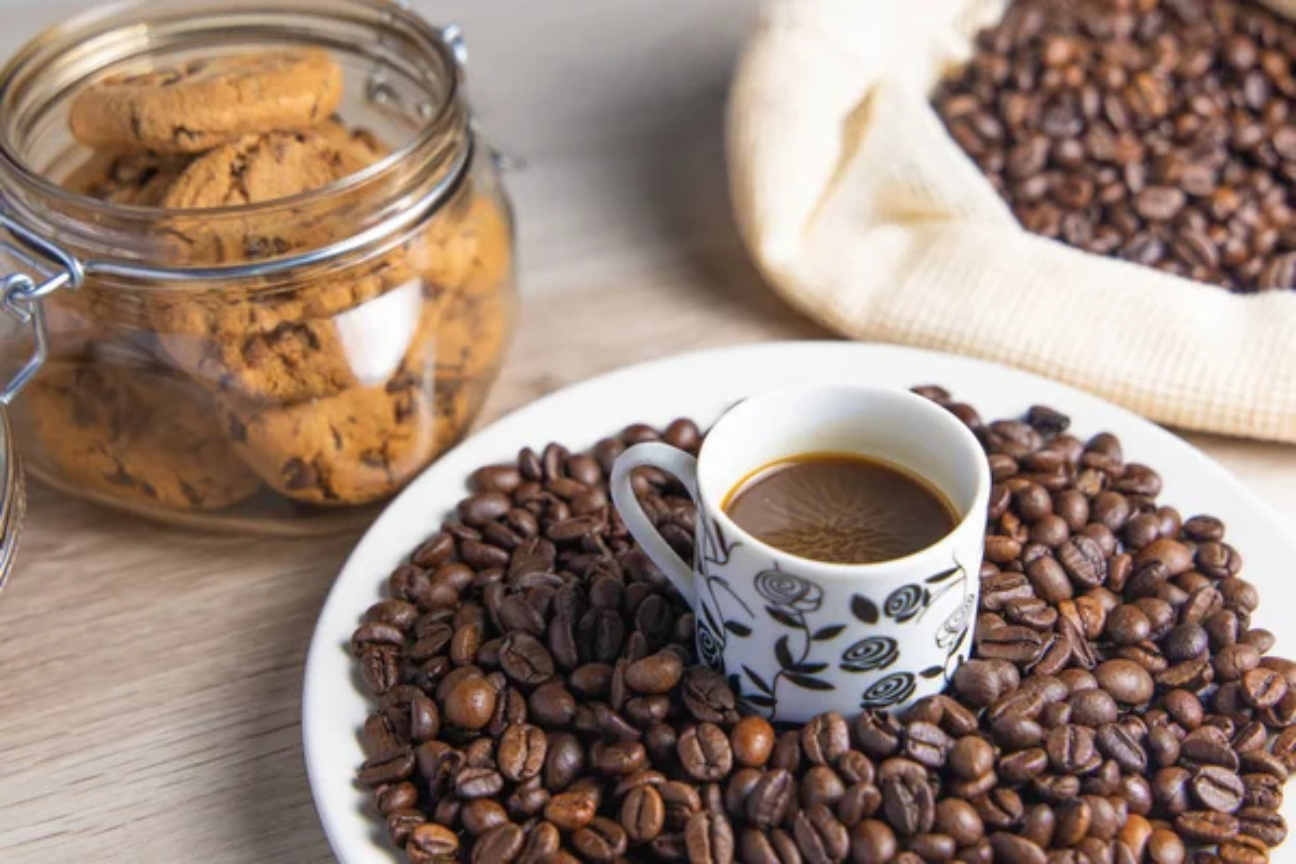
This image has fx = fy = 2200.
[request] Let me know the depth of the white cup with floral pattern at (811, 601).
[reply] 43.2 centimetres
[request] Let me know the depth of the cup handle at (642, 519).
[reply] 46.6 centimetres
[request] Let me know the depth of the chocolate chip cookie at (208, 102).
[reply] 51.1 centimetres
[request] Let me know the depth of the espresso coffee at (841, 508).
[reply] 46.6 centimetres
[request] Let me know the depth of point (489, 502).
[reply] 52.4 centimetres
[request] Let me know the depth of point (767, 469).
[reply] 47.3 centimetres
